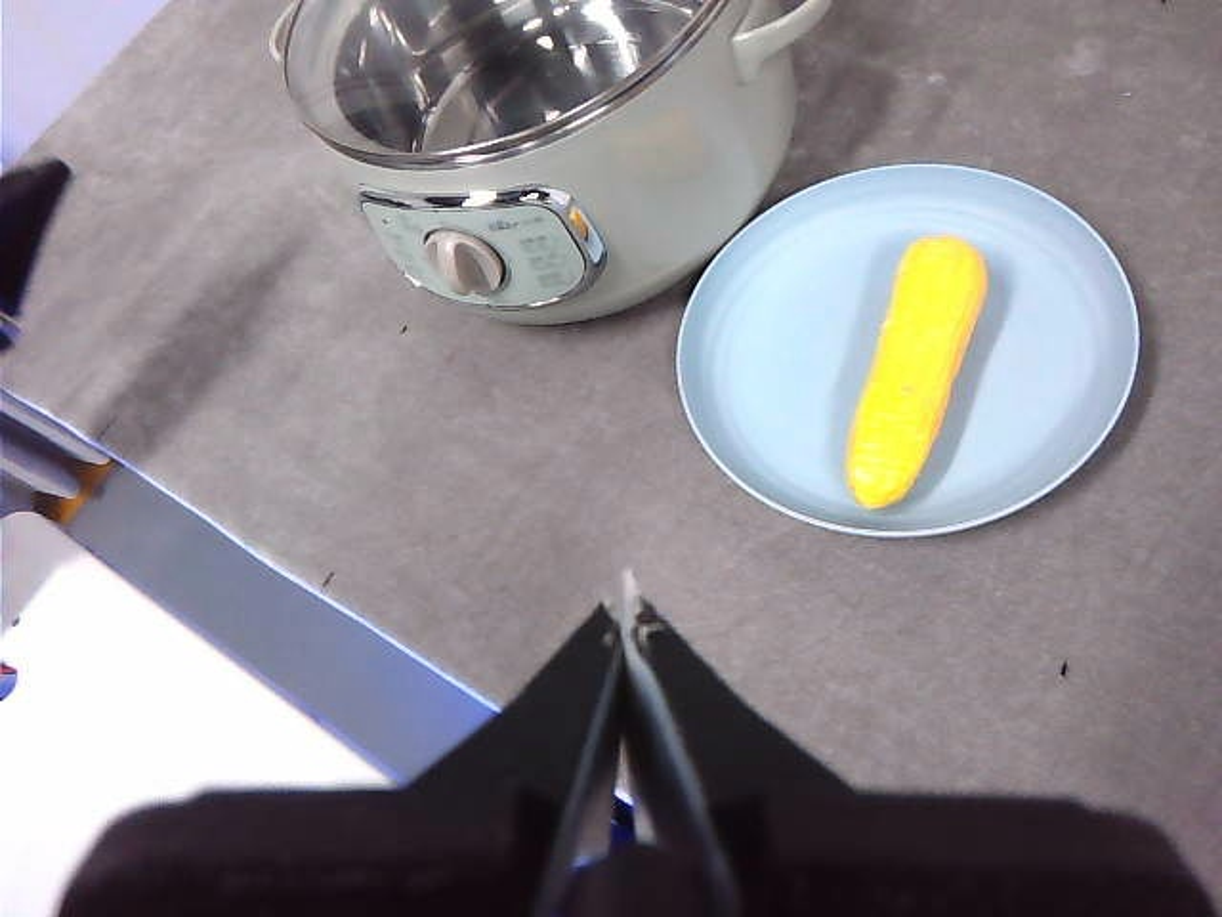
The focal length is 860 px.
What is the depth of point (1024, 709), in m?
0.332
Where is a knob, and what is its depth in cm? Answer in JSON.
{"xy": [464, 258], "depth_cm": 40.1}
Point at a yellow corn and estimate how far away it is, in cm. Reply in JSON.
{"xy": [940, 291], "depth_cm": 37.8}
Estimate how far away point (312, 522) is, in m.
0.473
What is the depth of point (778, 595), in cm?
37.9
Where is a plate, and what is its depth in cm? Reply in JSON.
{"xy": [787, 306], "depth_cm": 44.1}
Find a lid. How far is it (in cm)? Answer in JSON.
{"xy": [409, 85], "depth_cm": 48.5}
